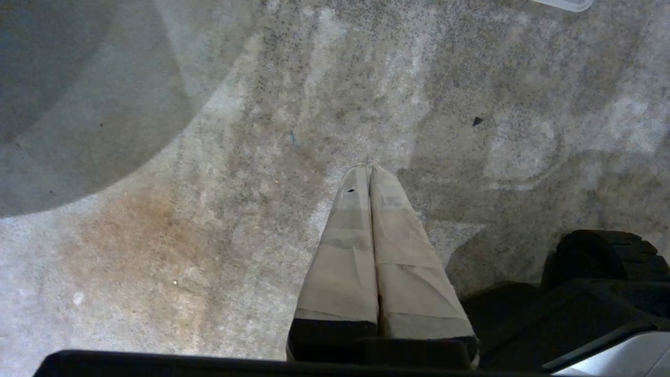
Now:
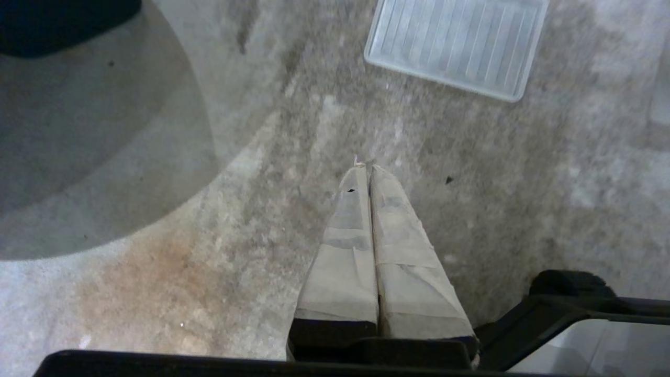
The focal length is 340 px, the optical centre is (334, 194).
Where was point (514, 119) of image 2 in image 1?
[572, 37]
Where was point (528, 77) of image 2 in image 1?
out of view
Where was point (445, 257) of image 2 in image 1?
[464, 213]
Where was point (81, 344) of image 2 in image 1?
[75, 300]
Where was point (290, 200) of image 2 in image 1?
[283, 147]
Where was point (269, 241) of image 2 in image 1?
[261, 195]
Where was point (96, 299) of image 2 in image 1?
[80, 257]
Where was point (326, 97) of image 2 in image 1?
[322, 11]
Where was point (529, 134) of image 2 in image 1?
[590, 58]
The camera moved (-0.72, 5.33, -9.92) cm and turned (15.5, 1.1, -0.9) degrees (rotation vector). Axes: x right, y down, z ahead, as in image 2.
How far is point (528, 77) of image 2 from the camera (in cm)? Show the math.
In image 1: out of view, so can't triangulate
Depth: about 56.4 cm
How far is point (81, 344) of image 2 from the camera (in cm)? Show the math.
In image 1: (75, 300)
Lens distortion: small
Without the rotation = (75, 300) rotated by (-15.5, -1.1, 0.9) degrees = (26, 411)
Disparity in y = 411 - 344 = 67 px
Pixels from centre = 411 - 194 = 217 px
Depth = (focal length * move down - pixels from centre * move ahead) / disparity = (340 * 5.33 - 217 * (-9.92)) / 67 = (1812.2 - (-2152.64)) / 67 = 3964.84 / 67 = 59.2 cm
